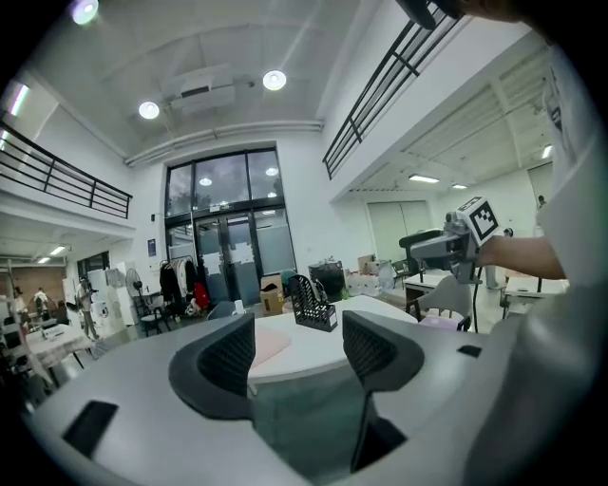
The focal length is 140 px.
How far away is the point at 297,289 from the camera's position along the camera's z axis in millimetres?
824

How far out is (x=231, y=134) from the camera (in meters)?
3.289

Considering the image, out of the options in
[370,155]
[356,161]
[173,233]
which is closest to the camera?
[370,155]

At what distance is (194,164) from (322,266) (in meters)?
4.709

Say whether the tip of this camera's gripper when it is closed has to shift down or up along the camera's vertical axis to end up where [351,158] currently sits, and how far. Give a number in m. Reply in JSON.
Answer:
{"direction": "up", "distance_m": 1.728}

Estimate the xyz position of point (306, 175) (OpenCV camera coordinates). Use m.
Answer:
(0.204, -1.899, 3.788)

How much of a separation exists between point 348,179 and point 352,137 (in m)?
0.948

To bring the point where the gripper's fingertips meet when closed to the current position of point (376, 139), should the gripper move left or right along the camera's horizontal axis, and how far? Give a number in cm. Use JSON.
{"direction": "right", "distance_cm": 120.1}

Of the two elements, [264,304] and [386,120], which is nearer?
[386,120]

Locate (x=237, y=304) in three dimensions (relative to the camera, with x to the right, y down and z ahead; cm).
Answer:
(-43.7, 44.1, 93.6)

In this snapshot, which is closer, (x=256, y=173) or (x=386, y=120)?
(x=386, y=120)

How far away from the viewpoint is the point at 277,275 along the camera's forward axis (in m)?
3.533

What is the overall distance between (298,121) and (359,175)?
2.743m

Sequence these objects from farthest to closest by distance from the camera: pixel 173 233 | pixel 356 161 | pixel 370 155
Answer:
pixel 173 233, pixel 356 161, pixel 370 155

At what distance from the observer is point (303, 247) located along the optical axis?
142.40 inches

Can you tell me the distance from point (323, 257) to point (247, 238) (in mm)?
2050

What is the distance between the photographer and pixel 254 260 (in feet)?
11.934

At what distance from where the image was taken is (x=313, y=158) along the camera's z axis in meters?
3.872

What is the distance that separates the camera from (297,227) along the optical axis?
363.6cm

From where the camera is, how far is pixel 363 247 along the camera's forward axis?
388.9 cm

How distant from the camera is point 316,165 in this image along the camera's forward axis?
386.7 centimetres

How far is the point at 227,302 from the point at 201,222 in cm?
307.8

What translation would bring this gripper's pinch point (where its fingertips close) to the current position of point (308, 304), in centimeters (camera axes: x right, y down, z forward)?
(4.4, 29.8, 66.9)

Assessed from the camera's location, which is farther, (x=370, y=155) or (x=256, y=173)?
(x=256, y=173)

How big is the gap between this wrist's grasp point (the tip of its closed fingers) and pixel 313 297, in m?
0.762

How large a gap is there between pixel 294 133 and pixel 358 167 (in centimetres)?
280.2

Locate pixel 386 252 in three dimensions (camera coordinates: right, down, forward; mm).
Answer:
(2762, 324, 4137)
